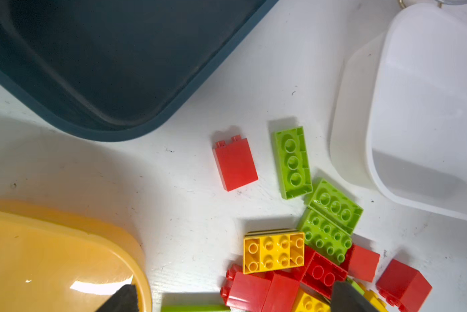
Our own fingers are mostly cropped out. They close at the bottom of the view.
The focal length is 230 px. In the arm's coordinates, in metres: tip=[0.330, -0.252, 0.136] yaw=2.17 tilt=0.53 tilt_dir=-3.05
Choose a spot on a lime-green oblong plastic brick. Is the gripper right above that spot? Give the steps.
Lime-green oblong plastic brick: at (291, 152)
Going straight down, the gripper lands at: (198, 223)
Error right in the image ≈ 0.090 m
Error up in the image ≈ 0.062 m
Image right, in the arm's axes = (cos(yaw), sin(yaw)) = (cos(2.17), sin(2.17)) = (-0.564, 0.826)
Image up, in the arm's axes = (-sin(yaw), cos(yaw)) = (-0.826, -0.564)
Move = error right × image right + error up × image up = 0.090 × (-0.564, 0.826) + 0.062 × (-0.826, -0.564) = (-0.102, 0.039) m
Target = tip + move = (0.330, -0.252) + (-0.102, 0.039) = (0.228, -0.213) m
Length of the move = √((-0.102)² + 0.039²) = 0.109 m
Lined up (within 0.02 m)? 0.109 ≥ 0.02, so no
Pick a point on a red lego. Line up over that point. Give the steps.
Red lego: at (404, 288)
Going straight down, the gripper lands at: (198, 223)
Error right in the image ≈ 0.224 m
Error up in the image ≈ -0.077 m
Image right, in the arm's axes = (cos(yaw), sin(yaw)) = (cos(2.17), sin(2.17)) = (-0.564, 0.826)
Image up, in the arm's axes = (-sin(yaw), cos(yaw)) = (-0.826, -0.564)
Move = error right × image right + error up × image up = 0.224 × (-0.564, 0.826) + (-0.077) × (-0.826, -0.564) = (-0.063, 0.228) m
Target = tip + move = (0.330, -0.252) + (-0.063, 0.228) = (0.267, -0.024) m
Length of the move = √((-0.063)² + 0.228²) = 0.237 m
Lined up before the move (within 0.02 m)? 0.237 ≥ 0.02, so no
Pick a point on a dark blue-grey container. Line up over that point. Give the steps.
Dark blue-grey container: at (103, 45)
Going straight down, the gripper lands at: (198, 223)
Error right in the image ≈ -0.076 m
Error up in the image ≈ 0.142 m
Image right, in the arm's axes = (cos(yaw), sin(yaw)) = (cos(2.17), sin(2.17)) = (-0.564, 0.826)
Image up, in the arm's axes = (-sin(yaw), cos(yaw)) = (-0.826, -0.564)
Move = error right × image right + error up × image up = -0.076 × (-0.564, 0.826) + 0.142 × (-0.826, -0.564) = (-0.074, -0.143) m
Target = tip + move = (0.330, -0.252) + (-0.074, -0.143) = (0.256, -0.395) m
Length of the move = √((-0.074)² + (-0.143)²) = 0.161 m
Lined up before the move (within 0.02 m)? 0.161 ≥ 0.02, so no
